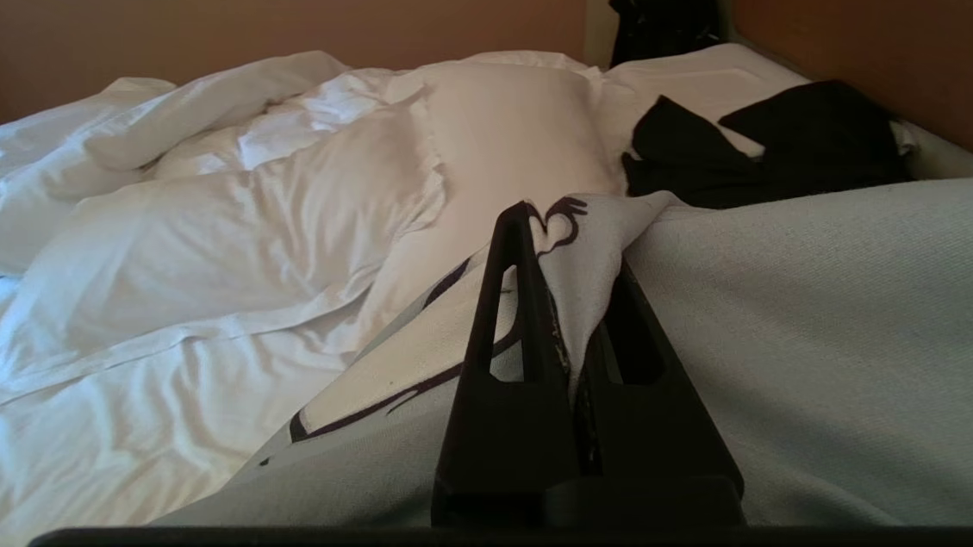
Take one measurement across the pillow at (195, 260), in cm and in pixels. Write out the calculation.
Real size ≈ 72.6 cm
Edges: (2, 321), (440, 184)
Size in pixels = √((440 - 2)² + (321 - 184)²) = 459 px
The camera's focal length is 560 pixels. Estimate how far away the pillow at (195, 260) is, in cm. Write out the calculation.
Distance from the camera = focal length · real size / size in pixels = 560 · 72.6 / 459 = 88.6 cm
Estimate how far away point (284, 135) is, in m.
1.318
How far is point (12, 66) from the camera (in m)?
2.183
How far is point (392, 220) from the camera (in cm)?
83.3
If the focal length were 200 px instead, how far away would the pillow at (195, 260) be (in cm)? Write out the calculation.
Distance from the camera = focal length · real size / size in pixels = 200 · 72.6 / 459 = 31.6 cm
